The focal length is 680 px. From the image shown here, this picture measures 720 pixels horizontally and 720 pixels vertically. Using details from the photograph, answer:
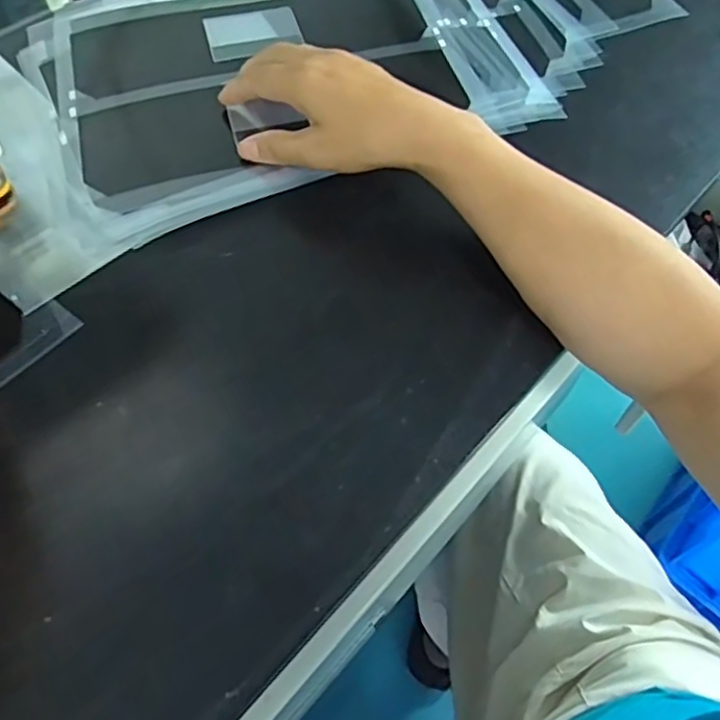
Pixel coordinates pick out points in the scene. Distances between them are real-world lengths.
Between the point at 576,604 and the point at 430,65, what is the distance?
18.17 inches

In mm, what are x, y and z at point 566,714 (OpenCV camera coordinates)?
(152, 254, 523)

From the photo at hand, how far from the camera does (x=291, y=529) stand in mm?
341

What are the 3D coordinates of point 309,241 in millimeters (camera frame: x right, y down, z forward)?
(-31, -77, 427)

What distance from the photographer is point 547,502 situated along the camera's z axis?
66.0 cm

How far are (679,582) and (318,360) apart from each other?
2.048 feet

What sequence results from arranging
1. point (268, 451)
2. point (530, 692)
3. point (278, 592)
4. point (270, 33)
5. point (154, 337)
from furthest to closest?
point (530, 692)
point (270, 33)
point (154, 337)
point (268, 451)
point (278, 592)

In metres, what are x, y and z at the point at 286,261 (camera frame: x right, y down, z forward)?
(-0.045, -0.064, 0.424)

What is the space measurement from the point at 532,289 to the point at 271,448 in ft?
0.532

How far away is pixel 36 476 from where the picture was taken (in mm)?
364

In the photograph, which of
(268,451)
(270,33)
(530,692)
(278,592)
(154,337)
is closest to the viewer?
(278,592)

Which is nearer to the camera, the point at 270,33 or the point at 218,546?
the point at 218,546

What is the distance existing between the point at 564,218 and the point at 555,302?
0.046 meters

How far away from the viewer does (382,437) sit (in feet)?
1.181

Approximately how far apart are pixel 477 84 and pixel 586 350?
22.1cm

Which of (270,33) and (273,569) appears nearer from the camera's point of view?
(273,569)

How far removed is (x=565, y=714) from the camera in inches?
20.61

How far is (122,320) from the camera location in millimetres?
401

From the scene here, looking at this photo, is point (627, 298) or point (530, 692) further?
point (530, 692)

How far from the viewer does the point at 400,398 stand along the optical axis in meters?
0.369

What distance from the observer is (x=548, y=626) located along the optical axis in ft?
1.897

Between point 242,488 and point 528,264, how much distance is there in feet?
0.615

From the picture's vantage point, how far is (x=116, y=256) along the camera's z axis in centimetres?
41.1
